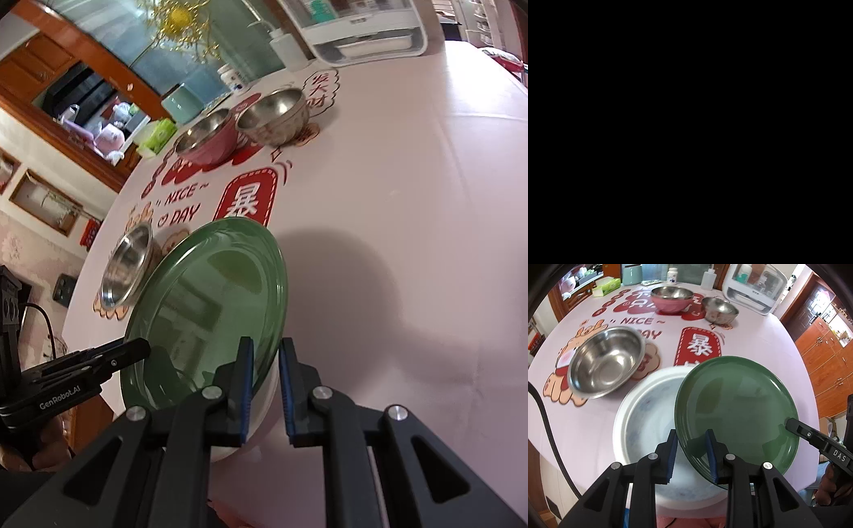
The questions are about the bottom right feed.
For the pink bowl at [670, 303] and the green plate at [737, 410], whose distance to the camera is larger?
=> The pink bowl.
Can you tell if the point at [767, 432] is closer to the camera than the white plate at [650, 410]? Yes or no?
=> Yes.
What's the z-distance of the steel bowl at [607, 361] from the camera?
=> Approx. 204 mm.
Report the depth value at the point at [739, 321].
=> Approx. 343 mm.
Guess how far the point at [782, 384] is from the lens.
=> Approx. 154 mm.
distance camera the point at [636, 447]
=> Approx. 160 mm.
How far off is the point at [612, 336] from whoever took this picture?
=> Approx. 188 mm.
